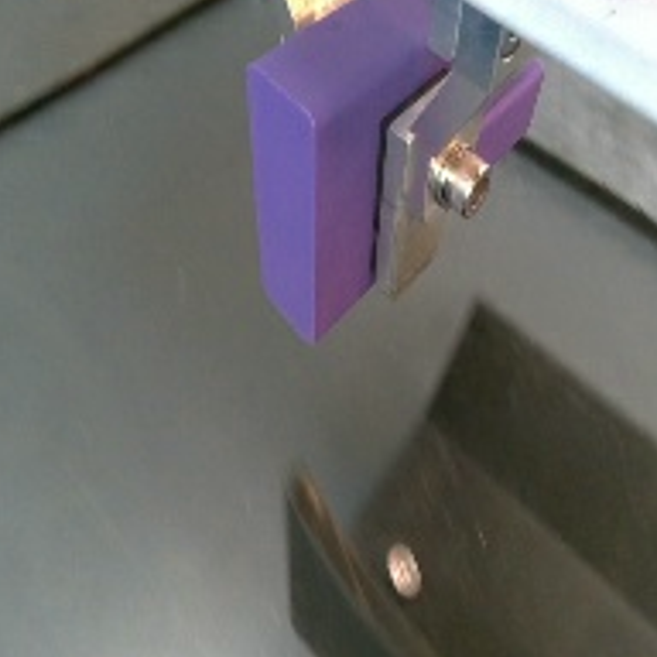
**Question:** Say the depth of the spot at (402, 456). (Unit: mm)
**Answer:** 200 millimetres.

**Question:** The spot at (56, 463) is further than the spot at (371, 90) by how much? (Unit: mm)
**Answer:** 84 millimetres.

**Question:** Camera-to-fixture at (525, 597) range? (Unit: mm)
**Answer:** 177 millimetres.

**Question:** what is distance of the spot at (347, 556) to the camera
(Unit: mm)
**Answer:** 122 millimetres.

**Question:** Tell me how far into the scene the spot at (463, 556) sits, measured from the camera. (Unit: mm)
**Answer:** 182 millimetres.

